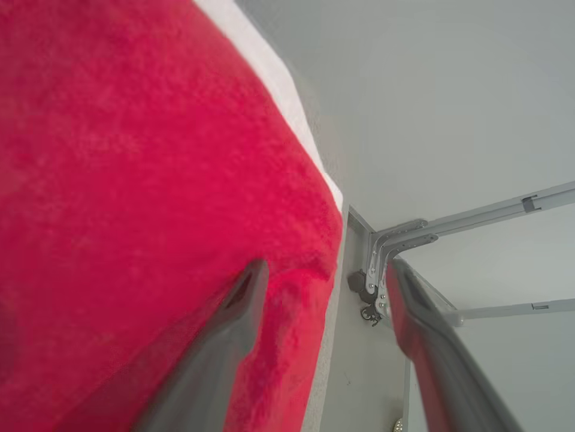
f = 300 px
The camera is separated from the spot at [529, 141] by 57.8 cm.
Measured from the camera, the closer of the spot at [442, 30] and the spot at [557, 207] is the spot at [442, 30].
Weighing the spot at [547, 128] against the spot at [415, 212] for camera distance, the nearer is the spot at [547, 128].
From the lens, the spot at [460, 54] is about 50.1 cm away.
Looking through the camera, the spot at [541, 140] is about 56.8 cm away.
